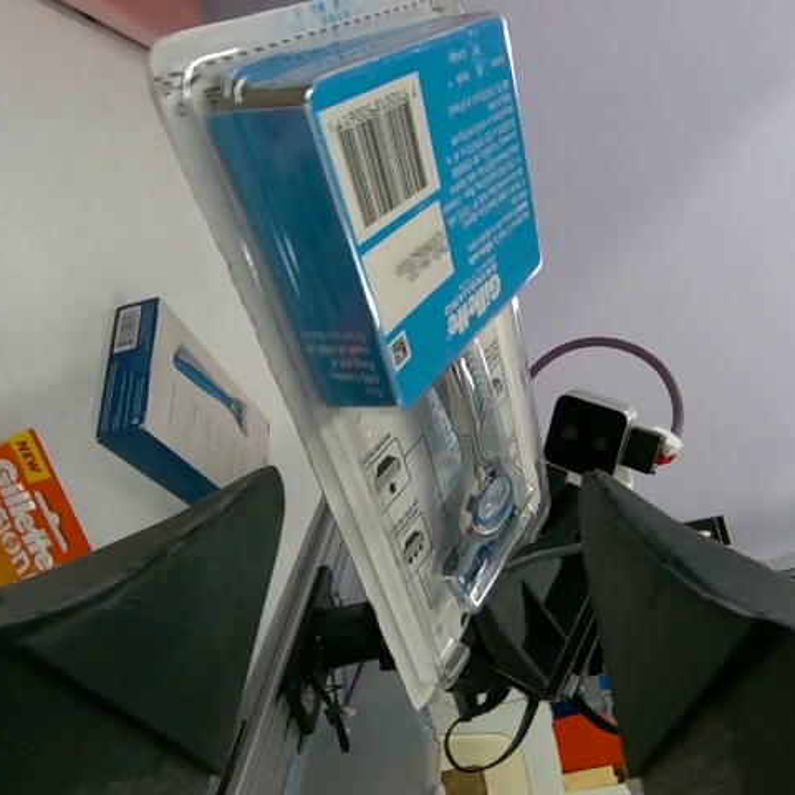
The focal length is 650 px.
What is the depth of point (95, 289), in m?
0.447
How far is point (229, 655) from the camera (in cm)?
11.4
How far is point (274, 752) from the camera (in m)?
0.551
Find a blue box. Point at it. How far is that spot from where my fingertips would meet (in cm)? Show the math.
Where the fingertips would meet: at (433, 480), depth ≈ 14.9 cm
Blue box: at (371, 149), depth ≈ 12.0 cm
Ahead = object depth − fingertip depth = 12.0 − 14.9 = -2.9 cm
Right of the fingertips ≈ -1.0 cm
Down from the fingertips ≈ -6.4 cm
Total distance = √(ahead² + right² + down²) = √((-2.9)² + (-1.0)² + (-6.4)²) = 7.1 cm
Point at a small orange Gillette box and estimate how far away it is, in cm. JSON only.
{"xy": [12, 530], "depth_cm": 29.8}
